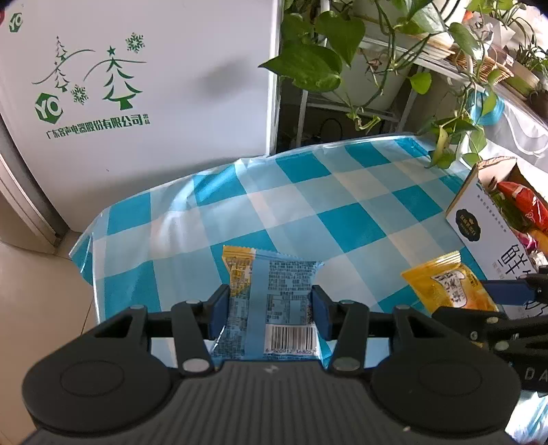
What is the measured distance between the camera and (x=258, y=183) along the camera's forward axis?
11.60 inches

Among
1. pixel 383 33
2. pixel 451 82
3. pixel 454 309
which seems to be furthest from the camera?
pixel 451 82

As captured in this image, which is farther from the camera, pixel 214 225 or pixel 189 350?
pixel 214 225

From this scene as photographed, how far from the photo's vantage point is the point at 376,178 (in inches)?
12.32

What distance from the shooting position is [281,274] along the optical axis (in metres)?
0.15

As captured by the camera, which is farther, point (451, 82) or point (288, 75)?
point (451, 82)

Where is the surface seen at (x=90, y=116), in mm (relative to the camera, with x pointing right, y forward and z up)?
(-254, 265, 159)

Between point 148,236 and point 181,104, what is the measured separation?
15.7cm

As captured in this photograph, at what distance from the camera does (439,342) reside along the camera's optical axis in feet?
0.20

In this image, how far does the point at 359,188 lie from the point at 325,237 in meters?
0.10

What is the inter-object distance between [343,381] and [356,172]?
0.30m

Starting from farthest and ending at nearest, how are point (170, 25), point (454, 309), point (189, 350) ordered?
point (170, 25), point (454, 309), point (189, 350)

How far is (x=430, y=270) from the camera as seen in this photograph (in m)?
0.15

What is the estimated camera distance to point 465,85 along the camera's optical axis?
225 millimetres

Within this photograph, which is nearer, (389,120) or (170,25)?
(170,25)

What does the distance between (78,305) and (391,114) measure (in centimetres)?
86.6

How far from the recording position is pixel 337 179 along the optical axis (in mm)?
304

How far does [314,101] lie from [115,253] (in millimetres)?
508

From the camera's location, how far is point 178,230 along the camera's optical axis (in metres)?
0.24

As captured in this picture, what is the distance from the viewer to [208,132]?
11.66 inches

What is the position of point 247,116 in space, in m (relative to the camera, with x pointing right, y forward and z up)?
(-0.027, 0.276, 0.132)

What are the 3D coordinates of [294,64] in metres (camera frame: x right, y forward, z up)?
(0.021, 0.191, 0.146)

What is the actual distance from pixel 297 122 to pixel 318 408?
576 mm
